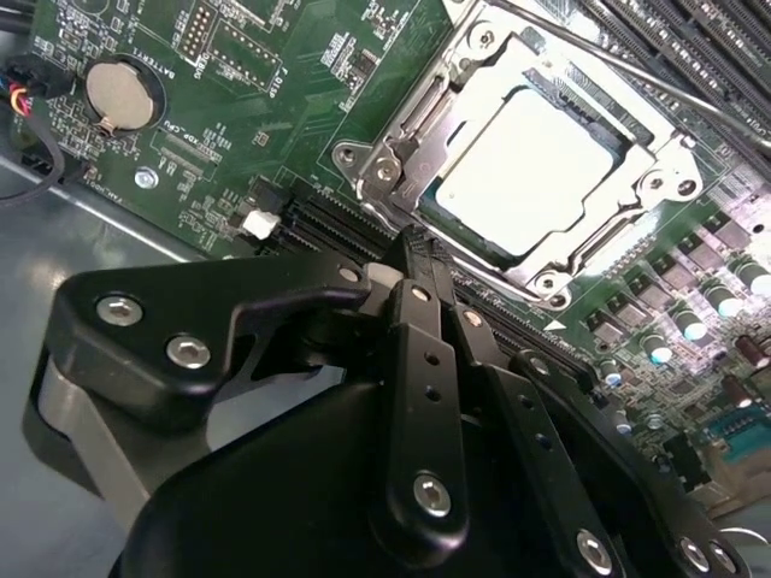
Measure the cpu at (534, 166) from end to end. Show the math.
Real size ~ 4.3 cm
Endpoints: (482, 235), (571, 119)
Size in pixels = sqrt((571 - 482)**2 + (235 - 119)**2) = 146 px
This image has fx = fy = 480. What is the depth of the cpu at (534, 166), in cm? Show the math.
Depth = focal length * real size / size in pixels = 480 * 4.3 / 146 = 14.1 cm
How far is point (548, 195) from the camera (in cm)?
14.9
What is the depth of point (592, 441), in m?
0.10
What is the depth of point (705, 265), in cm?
15.9
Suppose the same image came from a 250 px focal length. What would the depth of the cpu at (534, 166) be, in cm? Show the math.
Depth = focal length * real size / size in pixels = 250 * 4.3 / 146 = 7.4 cm
